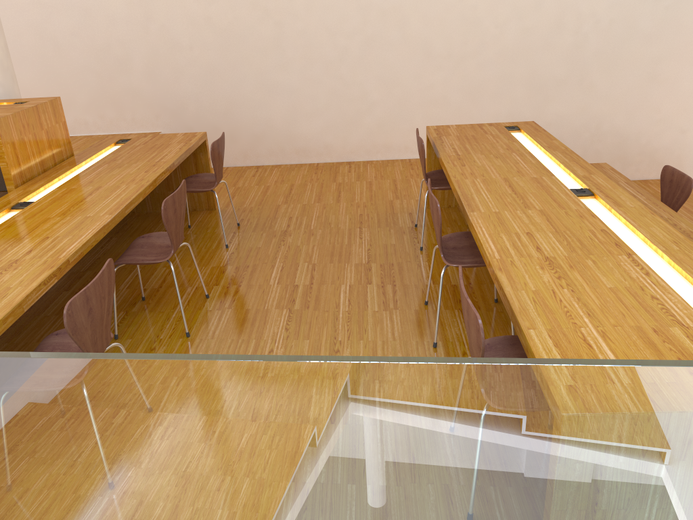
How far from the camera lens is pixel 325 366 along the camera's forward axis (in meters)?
1.33

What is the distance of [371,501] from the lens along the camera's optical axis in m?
1.48

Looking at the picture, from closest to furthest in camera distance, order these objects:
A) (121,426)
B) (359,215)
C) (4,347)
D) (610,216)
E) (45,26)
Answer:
(121,426) → (610,216) → (4,347) → (359,215) → (45,26)

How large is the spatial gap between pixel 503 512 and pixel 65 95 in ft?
18.4

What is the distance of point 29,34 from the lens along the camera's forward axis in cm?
544

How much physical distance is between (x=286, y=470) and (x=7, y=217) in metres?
2.25

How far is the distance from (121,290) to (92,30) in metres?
3.12

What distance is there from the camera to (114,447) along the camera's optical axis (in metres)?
1.49

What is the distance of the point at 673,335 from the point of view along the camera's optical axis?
1645 mm

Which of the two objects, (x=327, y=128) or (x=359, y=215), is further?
(x=327, y=128)

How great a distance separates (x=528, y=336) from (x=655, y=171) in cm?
494

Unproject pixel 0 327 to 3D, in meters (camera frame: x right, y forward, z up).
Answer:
(-1.12, 1.93, -0.22)

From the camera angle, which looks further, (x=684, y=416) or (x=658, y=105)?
(x=658, y=105)

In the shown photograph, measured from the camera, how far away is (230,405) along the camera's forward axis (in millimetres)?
1398

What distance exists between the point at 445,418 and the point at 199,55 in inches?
194

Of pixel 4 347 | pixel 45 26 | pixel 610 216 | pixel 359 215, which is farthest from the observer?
pixel 45 26

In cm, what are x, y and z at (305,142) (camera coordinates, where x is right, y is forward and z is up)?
(-39, 578, 113)

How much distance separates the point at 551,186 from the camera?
9.46ft

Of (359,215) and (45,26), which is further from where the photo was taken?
(45,26)

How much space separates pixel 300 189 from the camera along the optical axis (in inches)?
200

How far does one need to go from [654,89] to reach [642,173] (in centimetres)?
80

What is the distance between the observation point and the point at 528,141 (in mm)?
3813

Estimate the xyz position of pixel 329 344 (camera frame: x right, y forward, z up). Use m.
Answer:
(-0.08, 2.83, -0.40)
